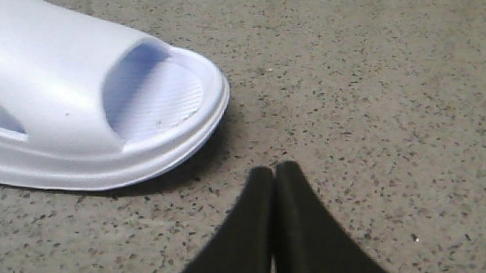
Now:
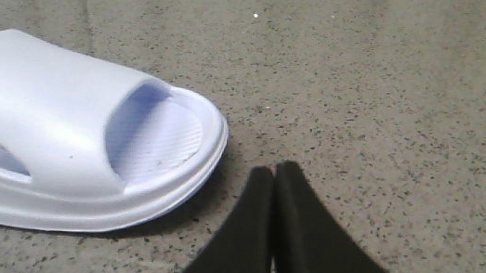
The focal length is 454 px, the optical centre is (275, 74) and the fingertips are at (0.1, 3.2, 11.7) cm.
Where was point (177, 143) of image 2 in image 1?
[177, 103]
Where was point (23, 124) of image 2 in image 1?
[17, 81]
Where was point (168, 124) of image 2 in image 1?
[168, 85]
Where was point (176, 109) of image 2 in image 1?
[175, 69]
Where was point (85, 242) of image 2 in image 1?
[85, 201]
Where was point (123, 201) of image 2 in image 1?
[122, 160]
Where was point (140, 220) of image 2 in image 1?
[140, 178]
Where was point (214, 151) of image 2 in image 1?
[214, 111]
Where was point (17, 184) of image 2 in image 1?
[13, 142]
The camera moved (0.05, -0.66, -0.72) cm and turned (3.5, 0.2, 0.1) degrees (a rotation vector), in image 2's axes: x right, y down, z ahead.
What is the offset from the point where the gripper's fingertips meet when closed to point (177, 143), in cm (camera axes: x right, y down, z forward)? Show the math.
Same point in image 1: (177, 103)
Lens distortion: small
Corrected for the turn = (177, 103) rotated by (-3.5, -0.2, -0.1) degrees = (175, 131)
Shift in y = 131 - 143 = -12 px
Pixels from centre = 131 - 74 = 57 px
Depth = (focal length · move down - pixels from centre · move ahead) / shift = (454 · (-0.66) - 57 · (-0.72)) / (-12) = (-299.64 - (-41.04)) / (-12) = -258.6 / (-12) = 21.6 cm
Right of the camera = (x - centre x) · depth / focal length = (177 - 275) · 21.6 / 454 = -4.7 cm
Down from the camera = (y - centre y) · depth / focal length = (143 - 74) · 21.6 / 454 = 3.3 cm
Offset = (right, down, depth) - fingertips = (-4.7, 3.3, 21.6) - (0.1, 3.2, 11.7) = (-4.8, 0.1, 9.9) cm
If I closed now, would that point be between the fingertips? no
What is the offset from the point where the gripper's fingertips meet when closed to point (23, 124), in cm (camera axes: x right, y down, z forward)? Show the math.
Same point in image 1: (17, 81)
Lens distortion: small
Corrected for the turn = (17, 81) rotated by (-3.5, -0.2, -0.1) degrees = (14, 109)
Shift in y = 109 - 124 = -15 px
Pixels from centre = 109 - 74 = 35 px
Depth = (focal length · move down - pixels from centre · move ahead) / shift = (454 · (-0.66) - 35 · (-0.72)) / (-15) = (-299.64 - (-25.2)) / (-15) = -274.44 / (-15) = 18.3 cm
Right of the camera = (x - centre x) · depth / focal length = (23 - 275) · 18.3 / 454 = -10.2 cm
Down from the camera = (y - centre y) · depth / focal length = (124 - 74) · 18.3 / 454 = 2.0 cm
Offset = (right, down, depth) - fingertips = (-10.2, 2.0, 18.3) - (0.1, 3.2, 11.7) = (-10.3, -1.2, 6.6) cm
If I closed now, would that point be between the fingertips? no
